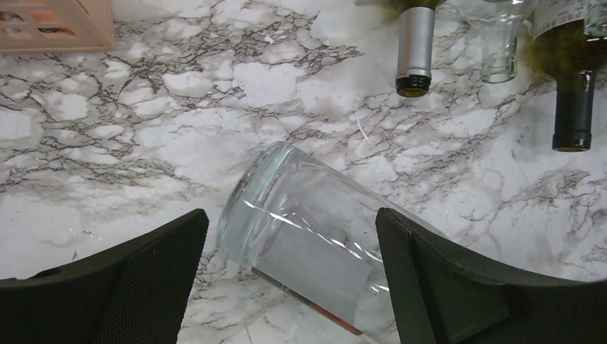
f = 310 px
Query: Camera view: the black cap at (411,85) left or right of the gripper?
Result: Right.
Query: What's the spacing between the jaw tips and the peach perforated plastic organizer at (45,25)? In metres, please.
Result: Approx. 0.219 m.
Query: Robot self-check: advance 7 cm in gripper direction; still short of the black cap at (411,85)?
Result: Yes.
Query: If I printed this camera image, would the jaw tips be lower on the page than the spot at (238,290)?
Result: No.
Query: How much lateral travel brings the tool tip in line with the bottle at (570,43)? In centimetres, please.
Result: Right 26.3 cm.
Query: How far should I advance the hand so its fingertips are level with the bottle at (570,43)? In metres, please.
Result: Approx. 0.204 m.
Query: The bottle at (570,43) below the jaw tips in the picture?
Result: No.
